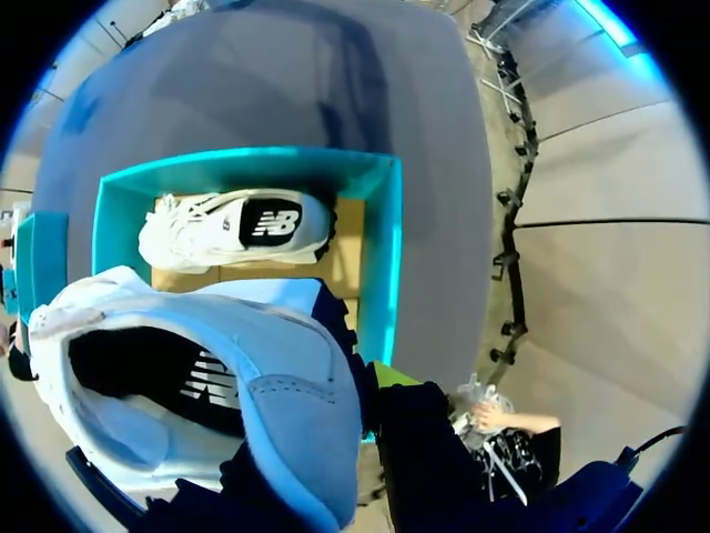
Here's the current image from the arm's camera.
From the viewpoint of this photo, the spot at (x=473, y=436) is 736 mm away.
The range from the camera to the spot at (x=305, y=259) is 302 mm.
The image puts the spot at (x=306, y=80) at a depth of 301 mm.
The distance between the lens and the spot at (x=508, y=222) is 1206 mm.
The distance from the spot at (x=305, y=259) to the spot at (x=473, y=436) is 1034 mm.
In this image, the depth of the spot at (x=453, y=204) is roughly 351 mm.
